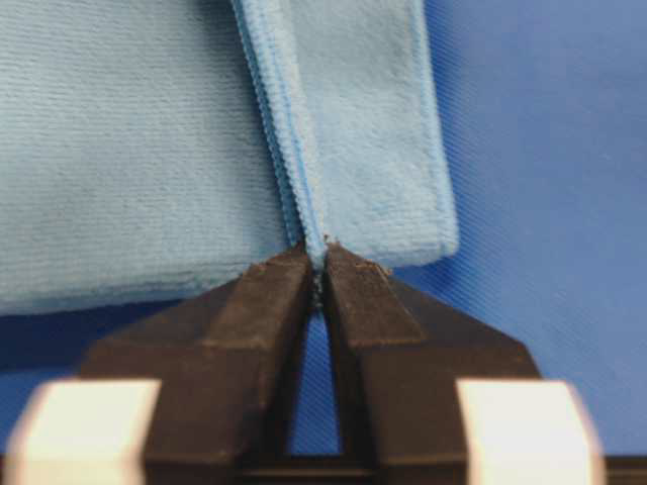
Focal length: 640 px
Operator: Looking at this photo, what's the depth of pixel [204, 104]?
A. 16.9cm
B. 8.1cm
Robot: A
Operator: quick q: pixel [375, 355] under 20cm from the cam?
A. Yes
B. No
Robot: A
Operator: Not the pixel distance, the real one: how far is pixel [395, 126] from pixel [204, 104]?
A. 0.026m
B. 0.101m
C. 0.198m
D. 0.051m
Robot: D
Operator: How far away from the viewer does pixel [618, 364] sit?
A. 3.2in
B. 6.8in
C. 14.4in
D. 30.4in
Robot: B
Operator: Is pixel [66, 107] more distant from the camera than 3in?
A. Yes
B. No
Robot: A
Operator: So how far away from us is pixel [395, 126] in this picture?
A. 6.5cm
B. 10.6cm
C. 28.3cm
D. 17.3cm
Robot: D
